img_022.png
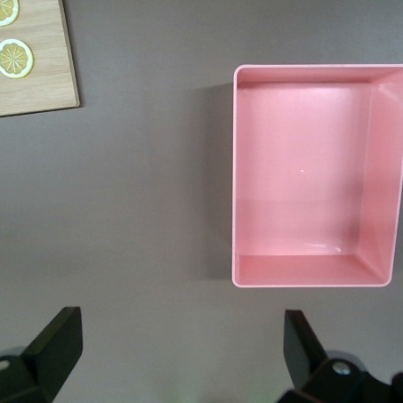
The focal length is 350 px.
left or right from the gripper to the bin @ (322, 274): right
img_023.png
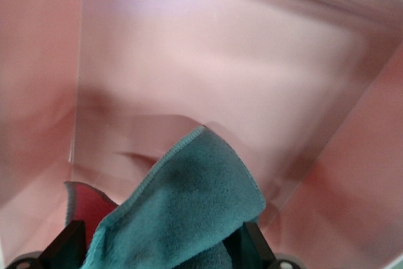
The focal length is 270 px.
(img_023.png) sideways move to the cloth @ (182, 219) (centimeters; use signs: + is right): +1
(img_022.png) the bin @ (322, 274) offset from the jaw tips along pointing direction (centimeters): 37
